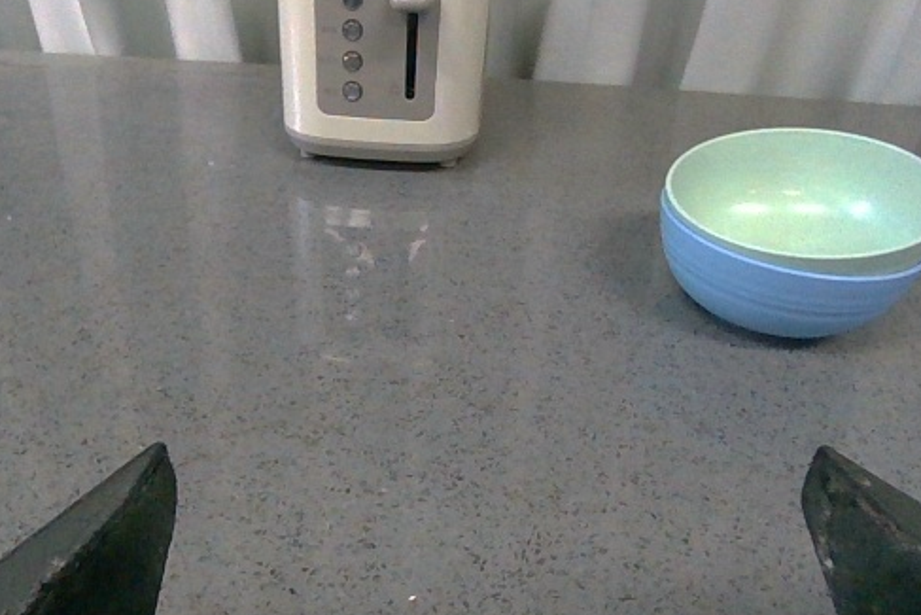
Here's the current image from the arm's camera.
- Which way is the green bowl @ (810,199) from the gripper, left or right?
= right
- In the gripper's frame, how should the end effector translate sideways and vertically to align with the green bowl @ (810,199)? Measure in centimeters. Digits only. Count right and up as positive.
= (23.2, -9.7)
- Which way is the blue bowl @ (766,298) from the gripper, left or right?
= right
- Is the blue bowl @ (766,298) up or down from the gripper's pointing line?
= down
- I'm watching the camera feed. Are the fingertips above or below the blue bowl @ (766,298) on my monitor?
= below
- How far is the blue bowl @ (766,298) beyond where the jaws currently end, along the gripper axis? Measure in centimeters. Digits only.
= 24.8
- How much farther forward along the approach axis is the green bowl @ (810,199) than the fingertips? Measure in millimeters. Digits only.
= 349
